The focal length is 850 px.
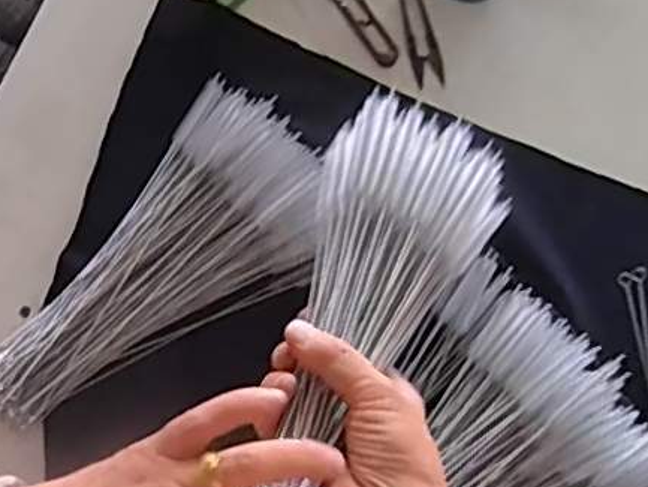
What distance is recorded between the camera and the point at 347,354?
40.5 cm

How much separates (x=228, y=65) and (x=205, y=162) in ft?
0.35

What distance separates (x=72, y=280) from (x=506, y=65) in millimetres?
426

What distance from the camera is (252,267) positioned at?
664 millimetres

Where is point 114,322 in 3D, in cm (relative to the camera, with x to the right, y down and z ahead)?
(-16.2, 6.1, 64.3)

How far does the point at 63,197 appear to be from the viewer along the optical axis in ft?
2.26

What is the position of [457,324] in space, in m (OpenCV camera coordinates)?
(0.106, 0.066, 0.698)

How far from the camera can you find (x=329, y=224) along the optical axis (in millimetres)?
475

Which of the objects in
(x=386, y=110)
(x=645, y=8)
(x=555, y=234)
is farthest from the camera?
(x=645, y=8)

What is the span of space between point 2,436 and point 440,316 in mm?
360

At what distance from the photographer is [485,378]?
0.67m

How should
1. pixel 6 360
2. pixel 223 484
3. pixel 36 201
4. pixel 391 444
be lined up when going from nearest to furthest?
pixel 223 484
pixel 391 444
pixel 6 360
pixel 36 201

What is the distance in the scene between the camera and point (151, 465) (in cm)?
35.4

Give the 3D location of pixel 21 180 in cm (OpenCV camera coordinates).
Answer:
(-24.9, -5.2, 68.7)

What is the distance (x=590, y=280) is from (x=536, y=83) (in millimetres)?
185

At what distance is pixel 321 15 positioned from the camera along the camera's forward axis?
77.4cm

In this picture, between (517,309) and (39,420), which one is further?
(517,309)

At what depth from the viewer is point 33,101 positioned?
70.6 cm

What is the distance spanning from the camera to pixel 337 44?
0.77 meters

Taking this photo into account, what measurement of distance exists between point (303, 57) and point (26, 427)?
1.283 ft

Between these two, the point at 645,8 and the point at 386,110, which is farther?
the point at 645,8

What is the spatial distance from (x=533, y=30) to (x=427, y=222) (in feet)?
1.34
